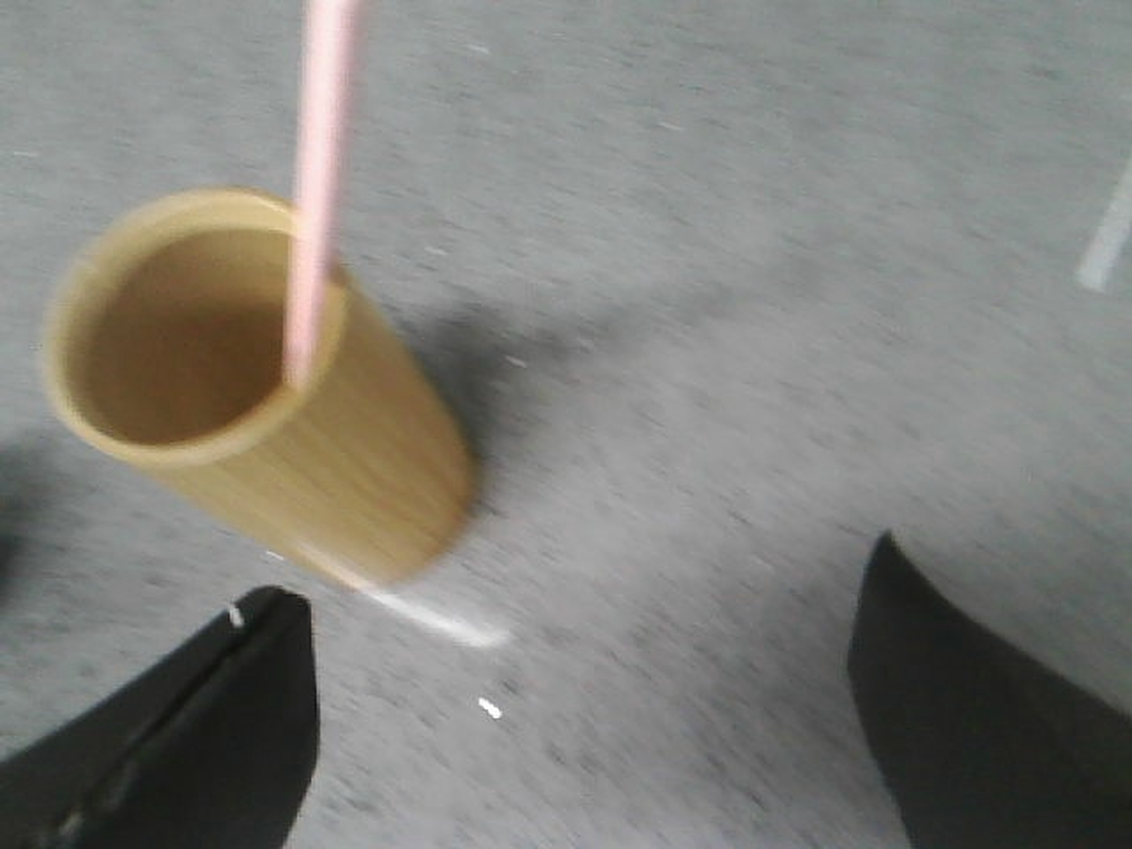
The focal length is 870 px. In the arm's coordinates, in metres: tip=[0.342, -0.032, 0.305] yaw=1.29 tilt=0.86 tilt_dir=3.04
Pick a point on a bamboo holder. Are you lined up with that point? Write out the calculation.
Bamboo holder: at (248, 381)
Where the gripper would land, going straight down: (702, 775)
Error right in the image ≈ -0.137 m
Error up in the image ≈ 0.121 m
Image right, in the arm's axes = (cos(yaw), sin(yaw)) = (cos(1.29), sin(1.29)) = (0.277, 0.961)
Image up, in the arm's axes = (-sin(yaw), cos(yaw)) = (-0.961, 0.277)
Move = error right × image right + error up × image up = -0.137 × (0.277, 0.961) + 0.121 × (-0.961, 0.277) = (-0.154, -0.098) m
Target = tip + move = (0.342, -0.032) + (-0.154, -0.098) = (0.188, -0.130) m
Distance to move = √((-0.154)² + (-0.098)²) = 0.183 m
Lined up (within 0.02 m)? 0.183 ≥ 0.02, so no
